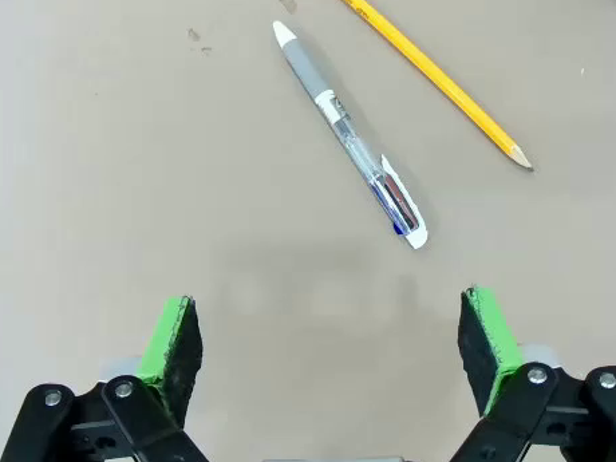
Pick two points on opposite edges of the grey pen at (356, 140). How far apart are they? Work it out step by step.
Real span ≈ 14.0 cm
Opposite edges: (282, 23), (422, 243)
Span in pixels = √((422 - 282)² + (243 - 23)²) = 261 px
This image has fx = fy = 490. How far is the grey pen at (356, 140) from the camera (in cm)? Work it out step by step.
Distance = focal length × real span / span in pixels = 490 × 14.0 / 261 = 26.3 cm
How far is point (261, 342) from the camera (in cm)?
24.4
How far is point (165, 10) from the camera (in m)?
0.277
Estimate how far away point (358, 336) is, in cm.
23.7
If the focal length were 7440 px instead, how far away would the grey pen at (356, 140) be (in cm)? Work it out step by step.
Distance = focal length × real span / span in pixels = 7440 × 14.0 / 261 = 399.1 cm
